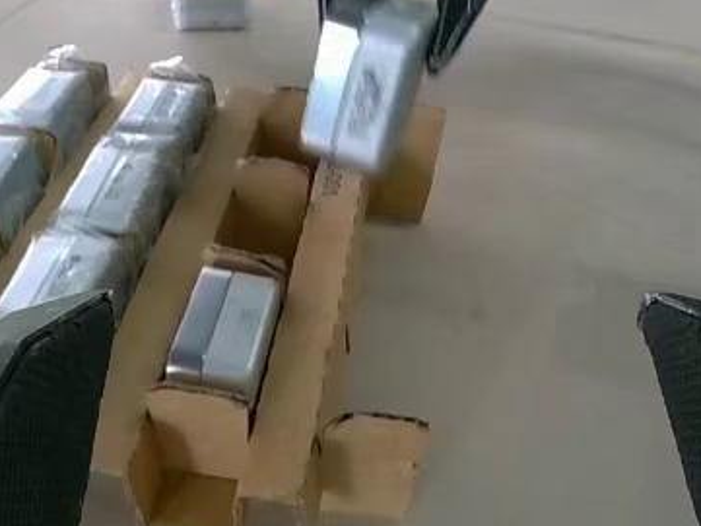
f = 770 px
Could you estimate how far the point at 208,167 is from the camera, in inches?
The camera is 10.4 inches from the point at 208,167.

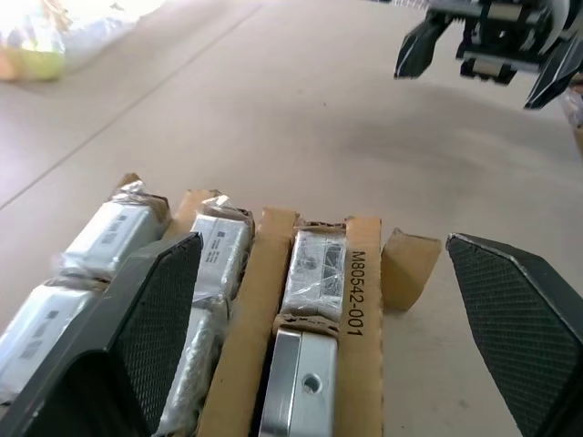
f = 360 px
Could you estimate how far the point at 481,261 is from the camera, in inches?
The camera is 3.4 inches from the point at 481,261.

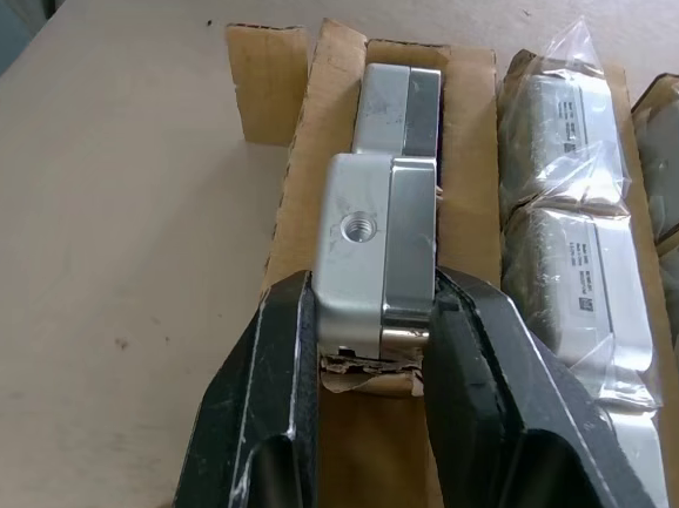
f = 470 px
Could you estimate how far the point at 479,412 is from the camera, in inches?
The camera is 2.4 inches from the point at 479,412.

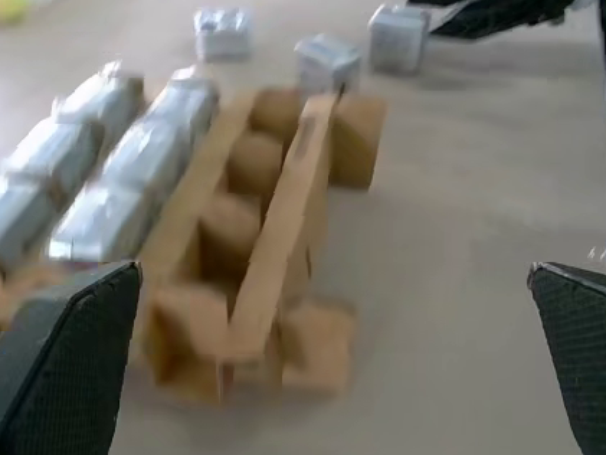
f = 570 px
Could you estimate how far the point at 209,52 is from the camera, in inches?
The camera is 16.5 inches from the point at 209,52.

